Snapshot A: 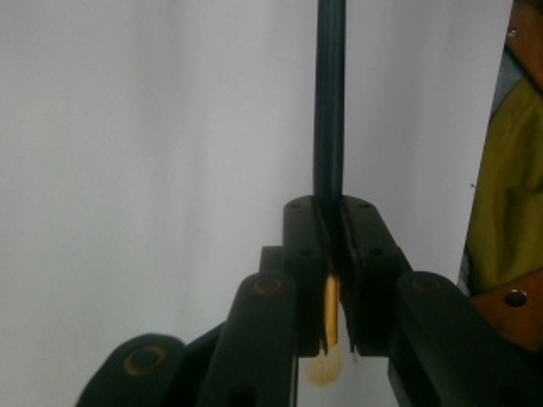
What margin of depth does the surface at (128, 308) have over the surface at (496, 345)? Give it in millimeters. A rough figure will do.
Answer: approx. 127 mm
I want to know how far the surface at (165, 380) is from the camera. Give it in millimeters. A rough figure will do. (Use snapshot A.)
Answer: approx. 53 mm
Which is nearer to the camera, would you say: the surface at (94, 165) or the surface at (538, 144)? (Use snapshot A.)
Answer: the surface at (94, 165)
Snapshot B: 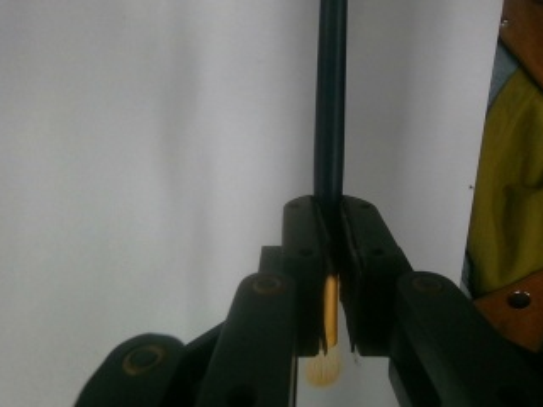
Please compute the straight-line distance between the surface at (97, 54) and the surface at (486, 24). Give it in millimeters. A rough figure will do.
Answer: approx. 189 mm
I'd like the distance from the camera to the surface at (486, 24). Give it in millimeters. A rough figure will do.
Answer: approx. 183 mm
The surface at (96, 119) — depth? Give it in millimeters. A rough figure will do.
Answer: approx. 163 mm
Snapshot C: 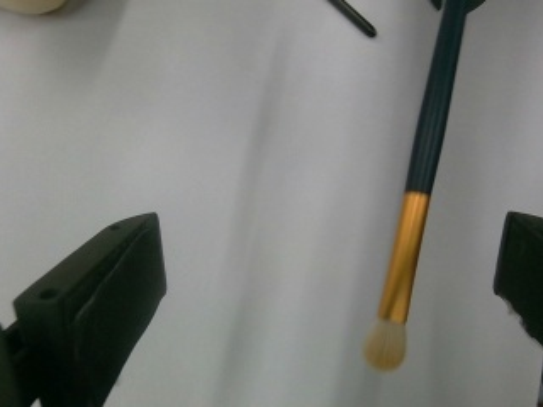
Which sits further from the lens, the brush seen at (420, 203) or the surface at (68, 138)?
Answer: the surface at (68, 138)
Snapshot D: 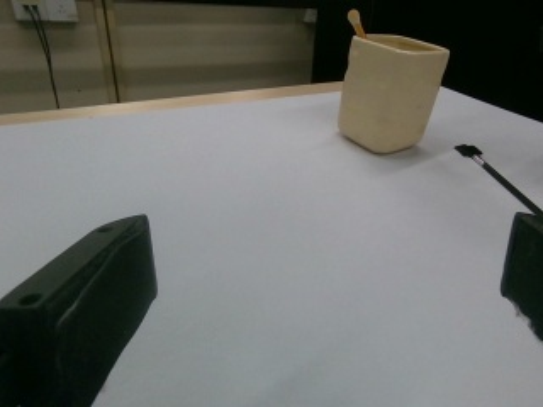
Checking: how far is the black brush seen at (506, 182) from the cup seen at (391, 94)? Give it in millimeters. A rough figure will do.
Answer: approx. 155 mm
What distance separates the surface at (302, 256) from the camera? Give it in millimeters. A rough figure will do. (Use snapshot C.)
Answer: approx. 183 mm
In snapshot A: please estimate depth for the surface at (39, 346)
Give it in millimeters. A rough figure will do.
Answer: approx. 175 mm
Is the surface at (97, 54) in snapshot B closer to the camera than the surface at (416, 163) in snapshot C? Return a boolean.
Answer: false
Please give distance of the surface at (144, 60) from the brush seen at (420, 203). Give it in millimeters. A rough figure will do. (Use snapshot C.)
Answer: approx. 171 mm
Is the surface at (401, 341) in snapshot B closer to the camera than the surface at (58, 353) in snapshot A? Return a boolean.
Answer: true
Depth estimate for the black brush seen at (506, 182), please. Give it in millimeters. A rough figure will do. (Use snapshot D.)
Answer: approx. 371 mm
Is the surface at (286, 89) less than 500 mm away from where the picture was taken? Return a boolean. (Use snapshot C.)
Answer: true
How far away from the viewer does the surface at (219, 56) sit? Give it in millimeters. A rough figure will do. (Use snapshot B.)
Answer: approx. 169 mm
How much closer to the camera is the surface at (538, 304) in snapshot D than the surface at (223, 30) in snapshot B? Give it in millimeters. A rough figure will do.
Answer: 89 mm
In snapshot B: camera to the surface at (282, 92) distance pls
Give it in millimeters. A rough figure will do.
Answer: approx. 172 mm
